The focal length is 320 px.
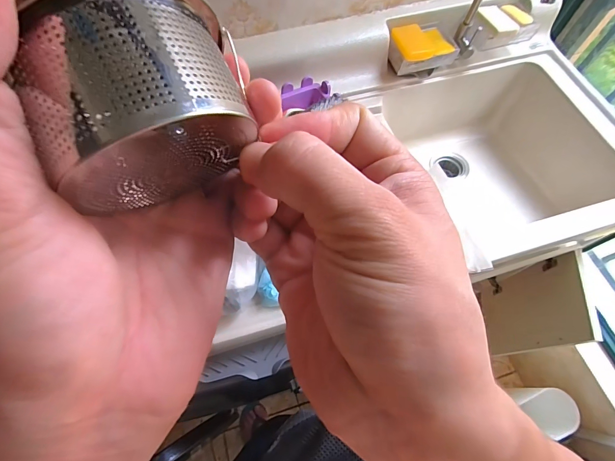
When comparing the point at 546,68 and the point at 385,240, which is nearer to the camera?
the point at 385,240

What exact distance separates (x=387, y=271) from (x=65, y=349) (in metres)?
0.09

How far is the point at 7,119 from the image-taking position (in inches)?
3.01

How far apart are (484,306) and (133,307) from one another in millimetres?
1471

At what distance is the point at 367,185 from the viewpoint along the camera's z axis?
96mm

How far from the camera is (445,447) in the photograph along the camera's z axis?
0.10 metres

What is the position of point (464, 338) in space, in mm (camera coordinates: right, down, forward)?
(45, 31, 93)

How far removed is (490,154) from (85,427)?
1110 mm

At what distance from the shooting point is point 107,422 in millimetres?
100

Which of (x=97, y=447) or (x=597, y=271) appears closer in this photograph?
(x=97, y=447)

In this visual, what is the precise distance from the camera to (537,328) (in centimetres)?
102.6

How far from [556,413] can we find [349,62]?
4.433 ft

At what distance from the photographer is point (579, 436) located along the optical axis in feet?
3.76

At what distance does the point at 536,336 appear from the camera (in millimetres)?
1031

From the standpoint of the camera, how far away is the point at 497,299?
4.089ft

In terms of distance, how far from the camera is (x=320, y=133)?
0.414ft

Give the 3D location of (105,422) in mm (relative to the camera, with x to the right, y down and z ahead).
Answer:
(-62, 59, 99)

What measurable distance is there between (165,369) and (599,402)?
143.7 centimetres

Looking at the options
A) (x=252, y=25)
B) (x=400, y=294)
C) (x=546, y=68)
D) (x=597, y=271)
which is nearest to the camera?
(x=400, y=294)

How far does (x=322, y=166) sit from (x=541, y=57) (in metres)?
1.09

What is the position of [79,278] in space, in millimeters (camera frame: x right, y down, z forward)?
(-62, 13, 87)

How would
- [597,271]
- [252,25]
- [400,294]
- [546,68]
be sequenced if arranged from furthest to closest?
[597,271] → [546,68] → [252,25] → [400,294]

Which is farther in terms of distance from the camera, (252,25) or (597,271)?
(597,271)
